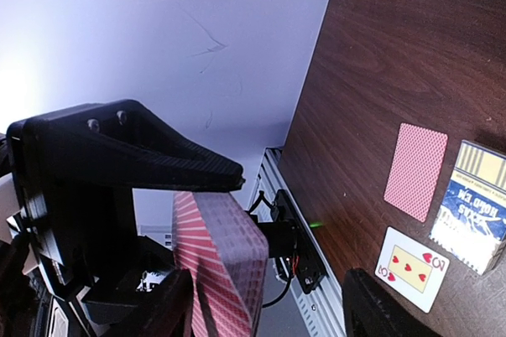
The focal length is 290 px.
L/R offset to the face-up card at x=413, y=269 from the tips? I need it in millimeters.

150 mm to the right to line up with the face-up card at x=413, y=269.

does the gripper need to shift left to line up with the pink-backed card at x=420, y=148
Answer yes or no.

no

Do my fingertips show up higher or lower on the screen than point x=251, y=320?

The fingertips are higher in the picture.

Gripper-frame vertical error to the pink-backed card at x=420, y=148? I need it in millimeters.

The up/down move of the end effector in its own frame that lines it up with the pink-backed card at x=420, y=148 is 29 mm down.

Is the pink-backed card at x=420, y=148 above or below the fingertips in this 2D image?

The pink-backed card at x=420, y=148 appears above the fingertips in the 2D image.

